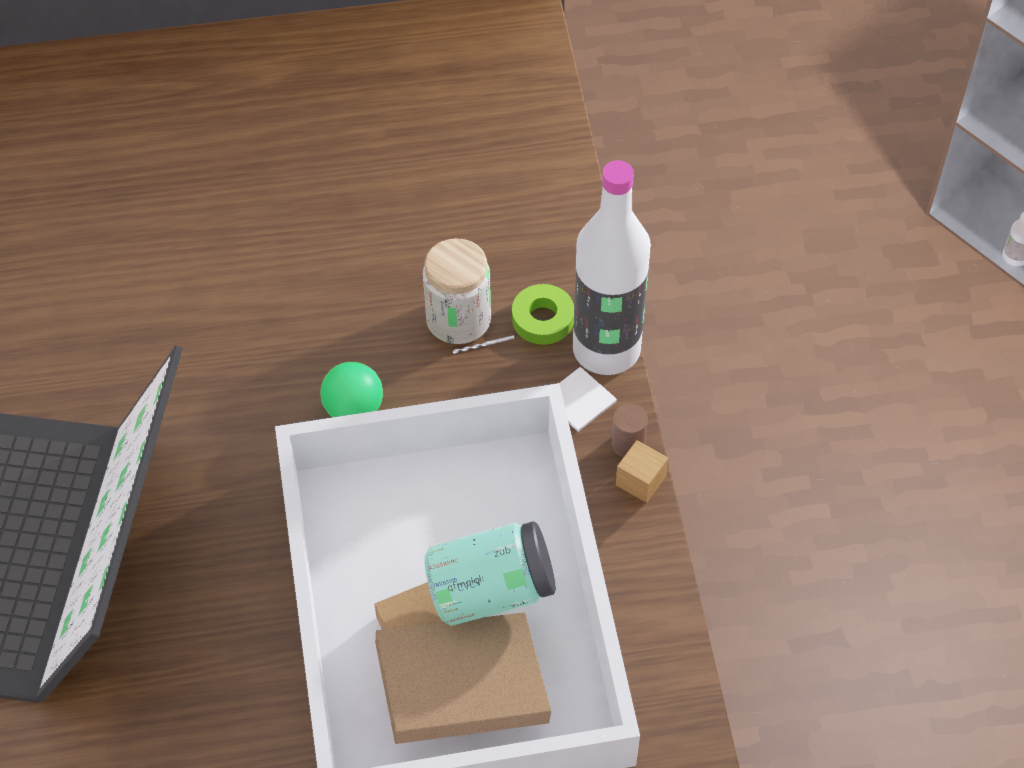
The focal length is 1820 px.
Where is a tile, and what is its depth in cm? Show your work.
Position in the image: (584, 398)
Edges: (566, 378), (596, 416)
Span in pixels = √((596 − 566)² + (416 − 378)²) = 48 px
Actual span ≈ 5.6 cm
Distance from the camera = focal length × actual span ÷ span in pixels = 1820 × 5.6 ÷ 48 = 212.3 cm
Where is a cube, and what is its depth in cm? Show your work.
Position in the image: (641, 471)
Edges: (629, 492), (653, 450)
Span in pixels = √((653 − 629)² + (492 − 450)²) = 48 px
Actual span ≈ 5.2 cm
Distance from the camera = focal length × actual span ÷ span in pixels = 1820 × 5.2 ÷ 48 = 197.2 cm
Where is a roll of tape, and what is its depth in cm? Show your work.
Position in the image: (543, 300)
Edges: (512, 314), (573, 314)
Span in pixels = 573 − 512 = 61 px
Actual span ≈ 6.8 cm
Distance from the camera = focal length × actual span ÷ span in pixels = 1820 × 6.8 ÷ 61 = 202.9 cm
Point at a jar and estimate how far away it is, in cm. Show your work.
Position in the image: (457, 291)
Edges: (455, 239), (458, 343)
Span in pixels = √((458 − 455)² + (343 − 239)²) = 104 px
Actual span ≈ 11.9 cm
Distance from the camera = focal length × actual span ÷ span in pixels = 1820 × 11.9 ÷ 104 = 208.2 cm
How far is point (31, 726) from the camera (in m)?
1.791
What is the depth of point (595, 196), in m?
2.153
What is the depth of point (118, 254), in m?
2.111
